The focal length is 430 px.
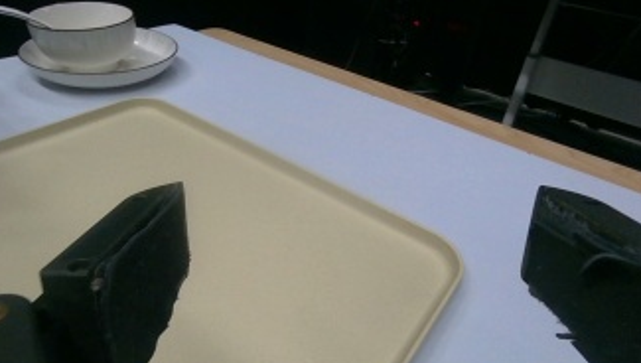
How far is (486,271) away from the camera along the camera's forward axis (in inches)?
12.29

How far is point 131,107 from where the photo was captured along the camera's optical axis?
0.455 metres

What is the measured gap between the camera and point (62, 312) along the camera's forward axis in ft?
0.213

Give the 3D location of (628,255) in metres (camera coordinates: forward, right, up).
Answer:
(0.063, 0.045, -0.011)

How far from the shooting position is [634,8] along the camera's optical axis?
5.211ft

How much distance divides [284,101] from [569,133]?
189.4 cm

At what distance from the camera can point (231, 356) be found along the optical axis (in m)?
0.235

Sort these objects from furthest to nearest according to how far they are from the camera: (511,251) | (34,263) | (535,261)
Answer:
(511,251)
(34,263)
(535,261)

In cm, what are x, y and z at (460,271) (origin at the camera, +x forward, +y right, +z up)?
(29.2, 9.5, -6.1)

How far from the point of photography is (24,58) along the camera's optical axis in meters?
0.488

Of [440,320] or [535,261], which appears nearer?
[535,261]

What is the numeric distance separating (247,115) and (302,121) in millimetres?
62

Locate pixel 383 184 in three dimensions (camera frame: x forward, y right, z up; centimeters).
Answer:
(39.2, 5.7, -0.3)

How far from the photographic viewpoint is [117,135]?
41.1 centimetres

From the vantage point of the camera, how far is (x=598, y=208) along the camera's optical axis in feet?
0.248

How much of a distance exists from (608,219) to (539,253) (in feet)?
0.050

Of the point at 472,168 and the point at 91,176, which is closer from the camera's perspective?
the point at 91,176

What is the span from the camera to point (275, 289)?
0.278m

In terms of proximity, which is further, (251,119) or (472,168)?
(251,119)

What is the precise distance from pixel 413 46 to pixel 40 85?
1642 millimetres

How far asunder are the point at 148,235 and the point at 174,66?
0.547 metres

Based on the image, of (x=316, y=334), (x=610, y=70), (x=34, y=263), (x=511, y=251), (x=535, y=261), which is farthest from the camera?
(x=610, y=70)
